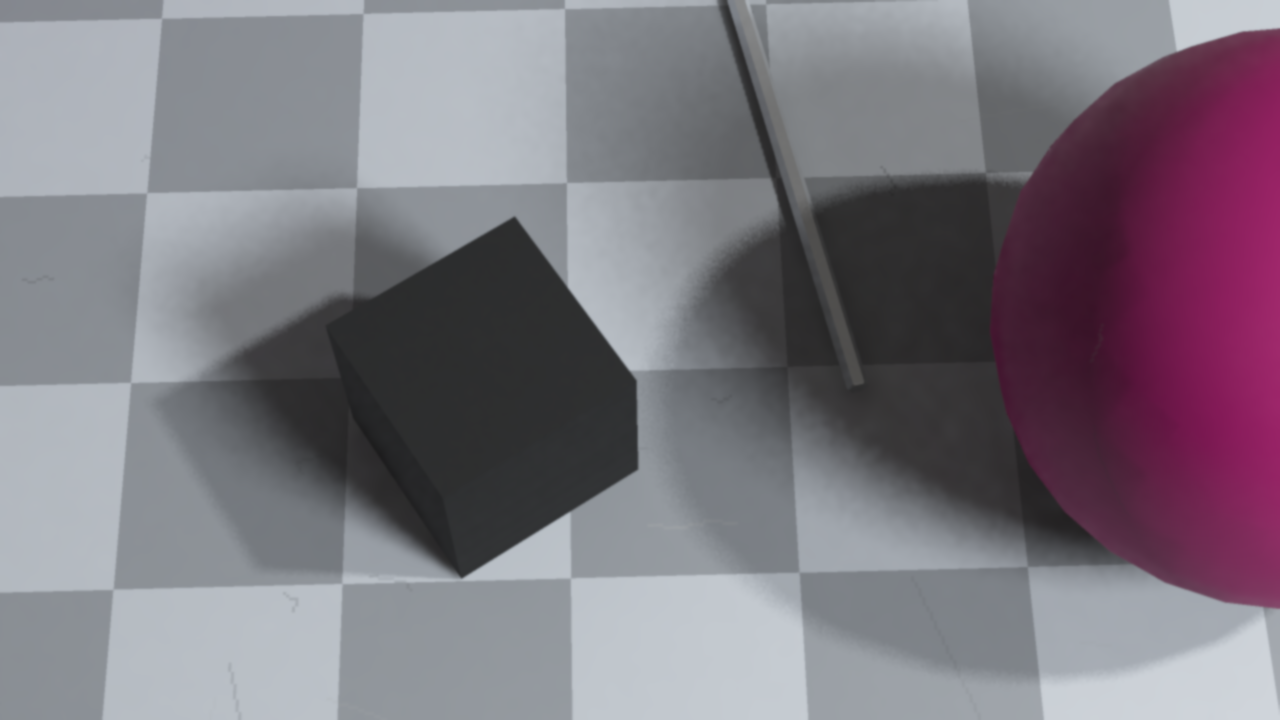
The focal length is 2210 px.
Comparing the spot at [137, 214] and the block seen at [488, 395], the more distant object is the spot at [137, 214].
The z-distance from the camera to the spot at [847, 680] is 30.1 centimeters.
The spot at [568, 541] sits 31.0 centimeters from the camera.
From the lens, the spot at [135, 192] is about 33.5 centimeters away.
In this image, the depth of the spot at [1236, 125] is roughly 25.7 centimeters.
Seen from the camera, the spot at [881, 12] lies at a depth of 34.9 centimeters.
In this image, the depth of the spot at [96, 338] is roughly 32.4 centimeters.
